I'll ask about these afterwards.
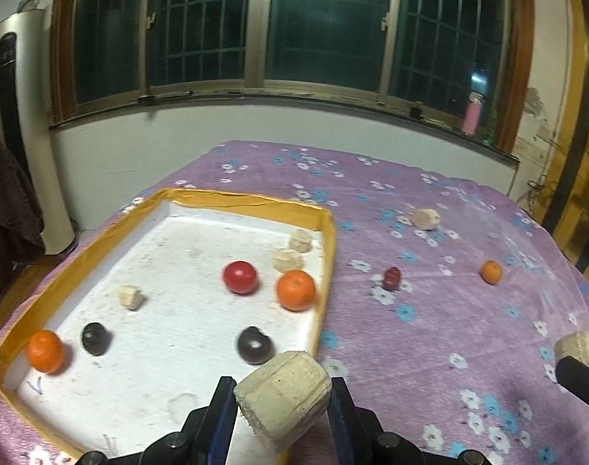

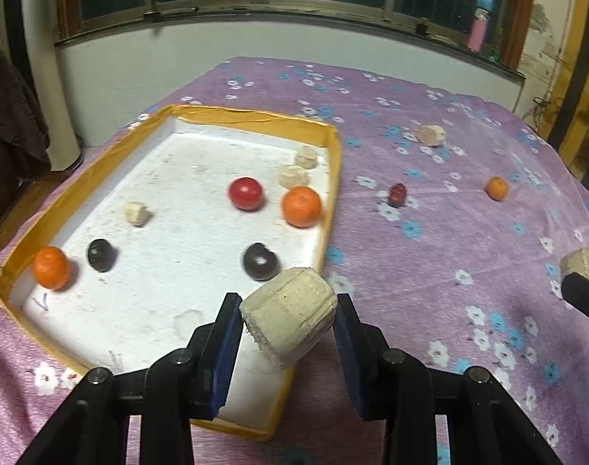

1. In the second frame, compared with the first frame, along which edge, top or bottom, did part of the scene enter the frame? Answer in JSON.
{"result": "bottom"}
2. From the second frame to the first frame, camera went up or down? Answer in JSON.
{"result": "up"}
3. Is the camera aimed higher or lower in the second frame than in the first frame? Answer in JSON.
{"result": "lower"}
